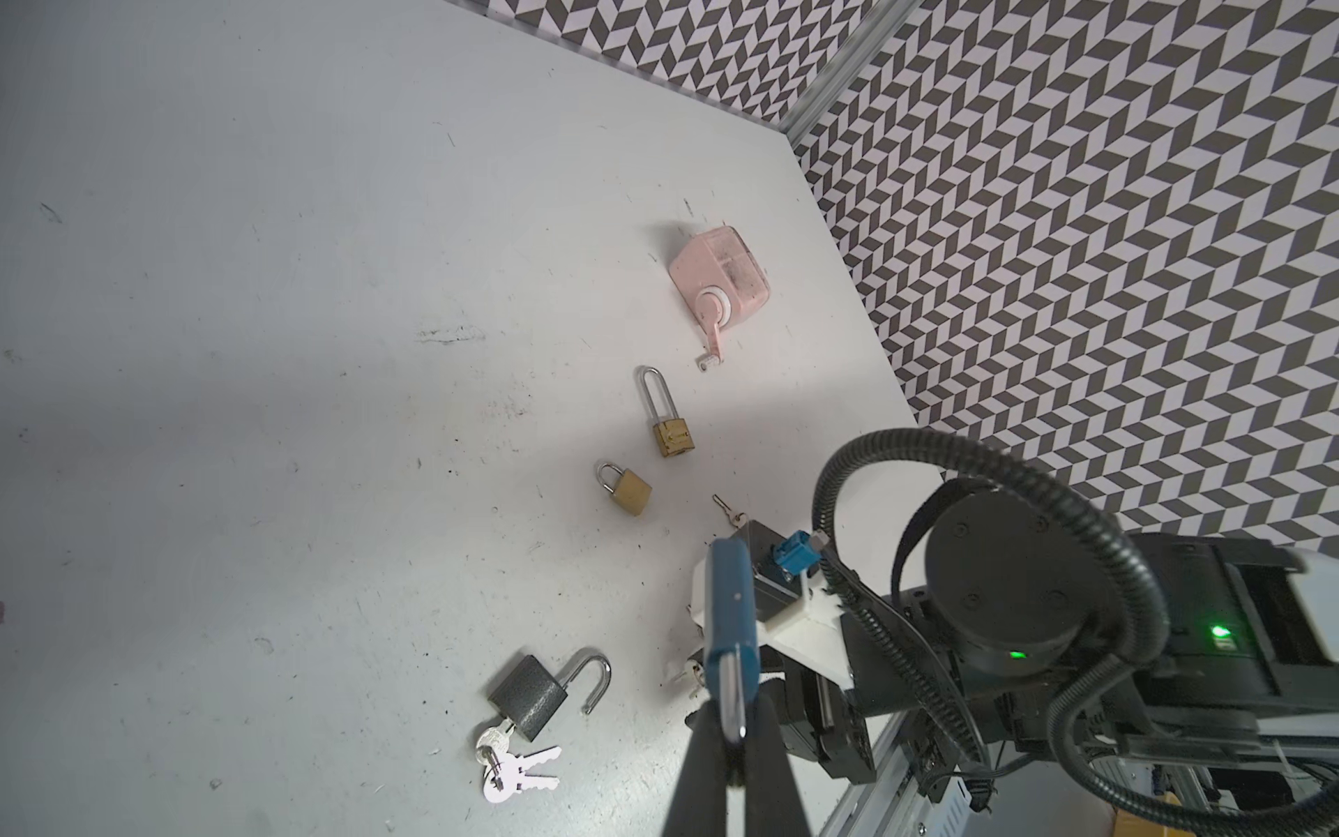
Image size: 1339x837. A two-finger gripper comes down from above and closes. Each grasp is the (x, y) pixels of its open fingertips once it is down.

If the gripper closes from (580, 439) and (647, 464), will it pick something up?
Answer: No

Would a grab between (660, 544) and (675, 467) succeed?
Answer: No

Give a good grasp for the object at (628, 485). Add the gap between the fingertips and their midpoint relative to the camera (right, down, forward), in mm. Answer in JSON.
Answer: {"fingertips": [[600, 473], [652, 512]], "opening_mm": 47, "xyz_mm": [-70, 24, 343]}

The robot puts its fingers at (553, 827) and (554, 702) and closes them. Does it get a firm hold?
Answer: No

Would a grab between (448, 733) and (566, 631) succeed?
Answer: Yes

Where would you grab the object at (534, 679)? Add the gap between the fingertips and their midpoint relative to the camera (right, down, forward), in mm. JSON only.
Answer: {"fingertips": [[527, 757], [532, 640]], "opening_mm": 56, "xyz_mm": [-108, 124, 260]}

